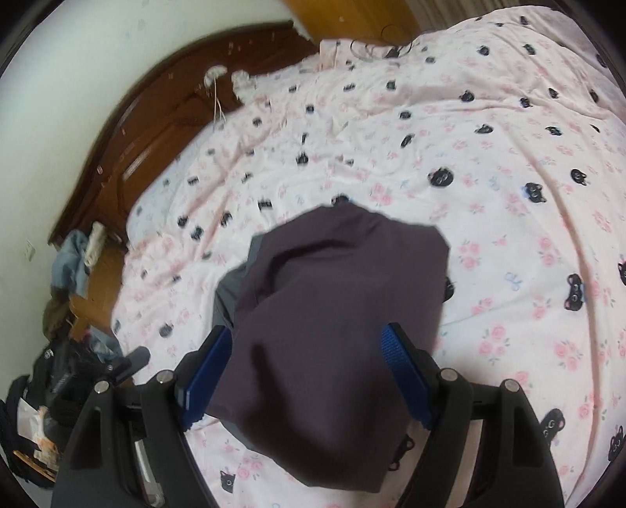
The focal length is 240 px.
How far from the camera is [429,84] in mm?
331

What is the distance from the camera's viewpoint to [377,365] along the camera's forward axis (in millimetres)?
124

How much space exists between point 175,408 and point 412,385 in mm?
81

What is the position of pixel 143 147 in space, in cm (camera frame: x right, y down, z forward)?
(-70.8, -50.8, 78.2)

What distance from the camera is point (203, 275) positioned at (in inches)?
14.35

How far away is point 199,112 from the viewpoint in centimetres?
84.7

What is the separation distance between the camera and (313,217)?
0.567 ft

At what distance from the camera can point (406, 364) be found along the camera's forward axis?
0.265 feet

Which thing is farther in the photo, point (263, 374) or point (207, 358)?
point (263, 374)

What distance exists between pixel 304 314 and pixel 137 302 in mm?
429

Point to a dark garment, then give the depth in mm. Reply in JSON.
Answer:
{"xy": [333, 324], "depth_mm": 139}

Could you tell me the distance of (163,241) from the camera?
48.4 cm

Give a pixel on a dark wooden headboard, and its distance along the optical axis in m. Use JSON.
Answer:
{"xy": [129, 129], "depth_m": 0.730}

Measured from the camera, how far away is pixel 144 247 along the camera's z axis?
1.944 feet

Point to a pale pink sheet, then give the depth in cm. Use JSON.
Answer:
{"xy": [488, 164], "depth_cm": 21.9}

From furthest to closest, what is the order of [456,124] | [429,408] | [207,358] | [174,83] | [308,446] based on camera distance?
[174,83] → [456,124] → [308,446] → [207,358] → [429,408]

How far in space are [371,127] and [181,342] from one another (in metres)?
0.496

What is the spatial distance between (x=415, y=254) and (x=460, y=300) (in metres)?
0.063

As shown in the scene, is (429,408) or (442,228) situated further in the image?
(442,228)

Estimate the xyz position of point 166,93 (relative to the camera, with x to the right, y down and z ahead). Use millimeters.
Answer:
(-631, -775, 749)
